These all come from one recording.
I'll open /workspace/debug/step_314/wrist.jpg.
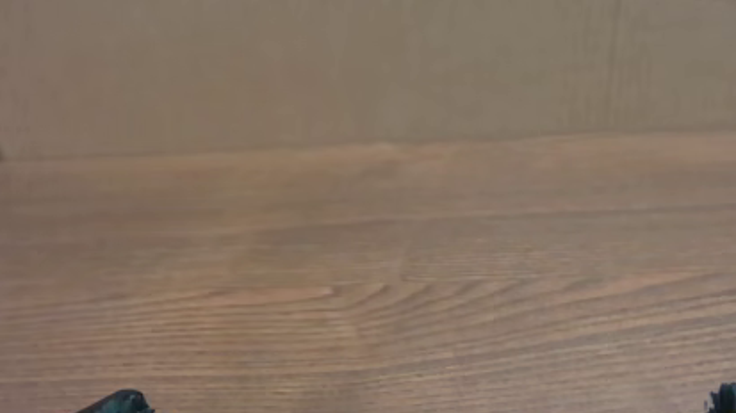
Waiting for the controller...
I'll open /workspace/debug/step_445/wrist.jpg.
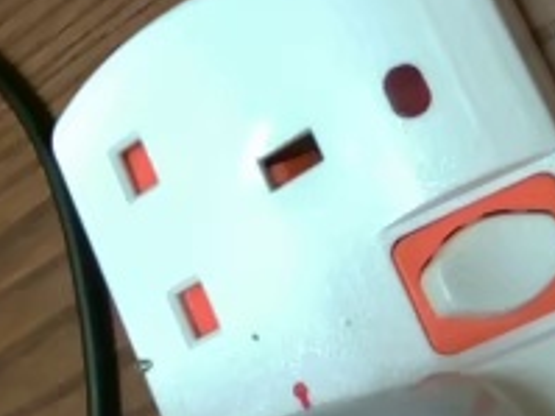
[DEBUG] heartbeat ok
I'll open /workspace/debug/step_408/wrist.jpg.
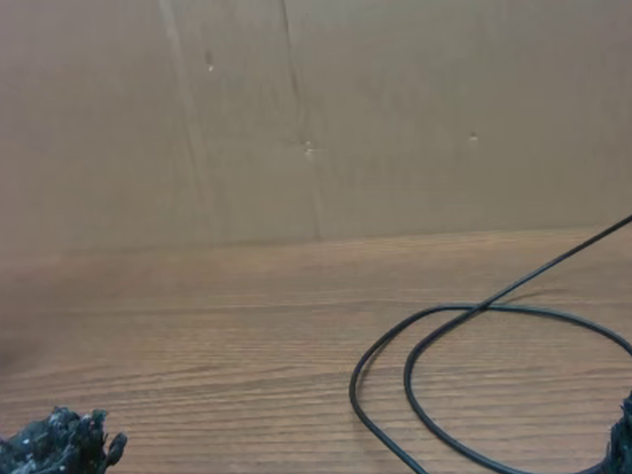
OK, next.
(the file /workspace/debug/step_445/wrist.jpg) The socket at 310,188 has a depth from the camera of 11.7 cm.
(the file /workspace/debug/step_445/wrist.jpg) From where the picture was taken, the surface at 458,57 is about 11.2 cm away.
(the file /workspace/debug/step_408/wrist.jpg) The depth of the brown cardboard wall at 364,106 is 59.3 cm.
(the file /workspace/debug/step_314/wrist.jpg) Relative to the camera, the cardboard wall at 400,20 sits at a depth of 57.2 cm.
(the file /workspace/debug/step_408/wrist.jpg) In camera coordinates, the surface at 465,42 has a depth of 53.7 cm.
